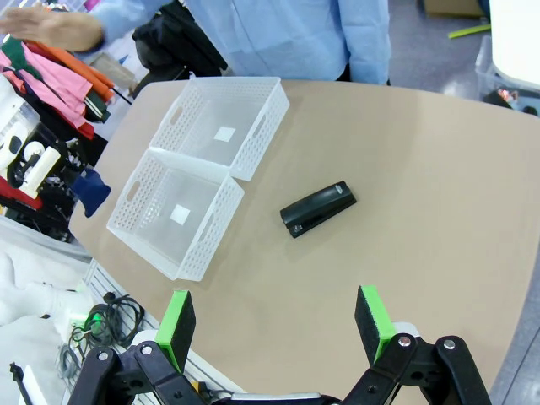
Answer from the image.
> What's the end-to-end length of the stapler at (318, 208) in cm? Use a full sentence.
From one end to the other, the stapler at (318, 208) is roughly 11.3 cm.
